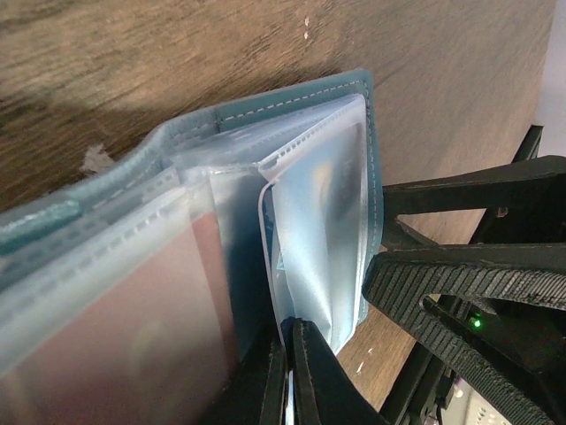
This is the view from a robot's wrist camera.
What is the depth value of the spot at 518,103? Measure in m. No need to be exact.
0.32m.
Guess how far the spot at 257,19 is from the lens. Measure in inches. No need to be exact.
3in.
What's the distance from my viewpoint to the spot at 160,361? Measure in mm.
70mm.
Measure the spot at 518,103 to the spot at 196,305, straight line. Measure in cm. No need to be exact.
36cm.
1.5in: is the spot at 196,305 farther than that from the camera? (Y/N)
Y.
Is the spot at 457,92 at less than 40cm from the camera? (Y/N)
Y.
